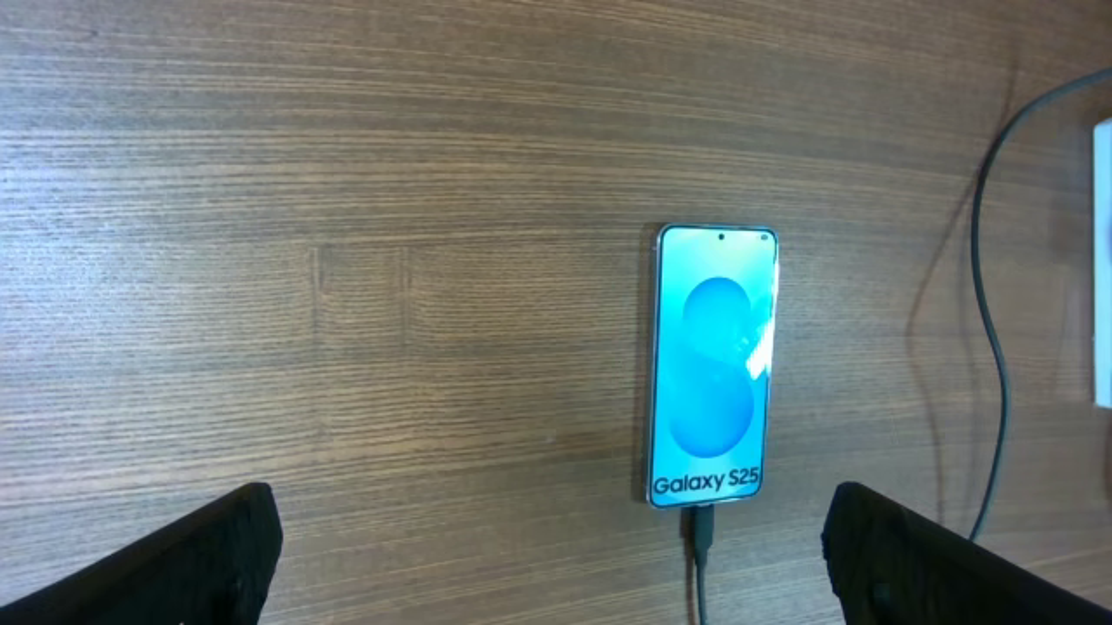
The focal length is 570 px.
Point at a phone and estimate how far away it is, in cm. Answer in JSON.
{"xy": [716, 259], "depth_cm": 28.7}
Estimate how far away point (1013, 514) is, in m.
0.396
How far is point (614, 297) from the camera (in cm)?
28.1
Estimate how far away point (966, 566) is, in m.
0.065
